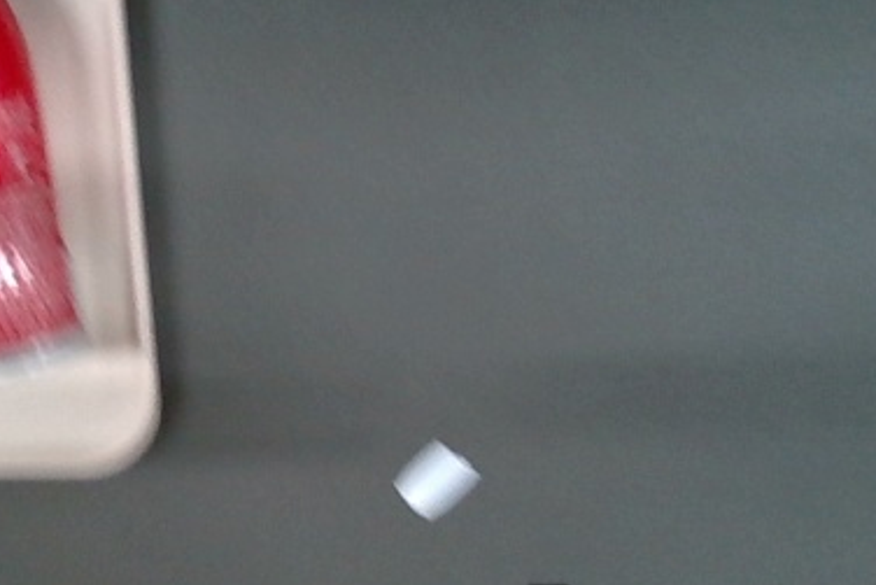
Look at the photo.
Please report the distance between the lens and the small white scrap at (436,481).
(A) 26.7 in
(B) 14.6 in
(C) 4.3 in
(D) 7.9 in
=> B
Before I do anything, I need to know how wide the small white scrap at (436,481) is.
(A) 1.2 in
(B) 2.0 in
(C) 0.7 in
(D) 0.4 in
=> A
